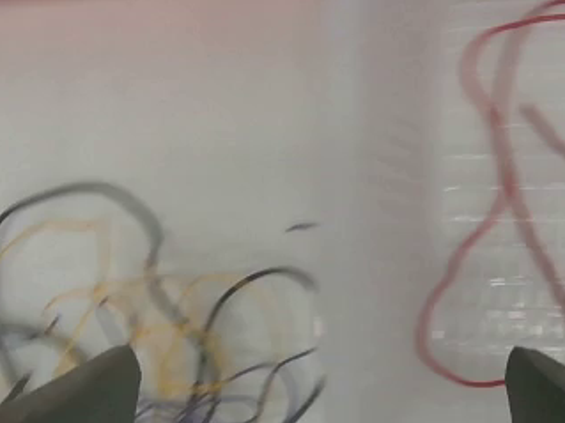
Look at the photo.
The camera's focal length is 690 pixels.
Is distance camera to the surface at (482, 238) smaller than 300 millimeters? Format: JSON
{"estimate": false}
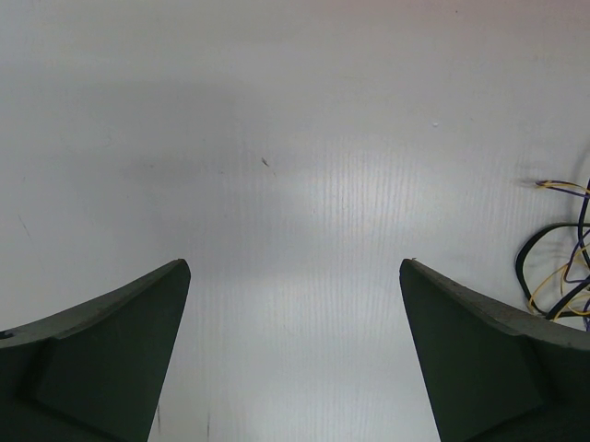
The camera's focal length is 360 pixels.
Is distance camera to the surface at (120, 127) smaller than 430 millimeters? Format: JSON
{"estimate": true}
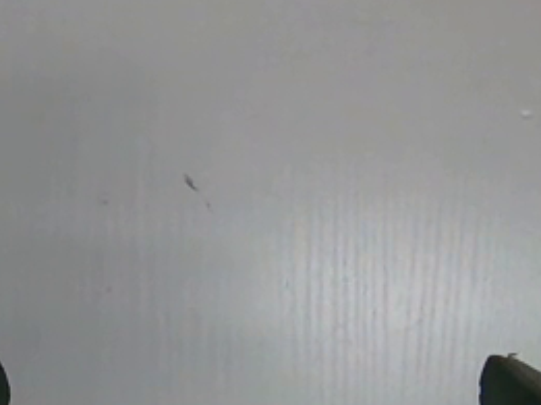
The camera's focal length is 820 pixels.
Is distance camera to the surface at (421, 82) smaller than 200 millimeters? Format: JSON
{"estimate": false}
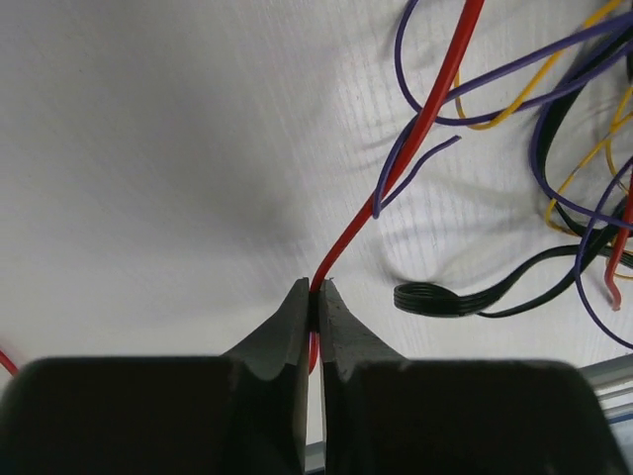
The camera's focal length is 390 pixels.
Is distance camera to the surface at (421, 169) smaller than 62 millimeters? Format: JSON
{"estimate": false}
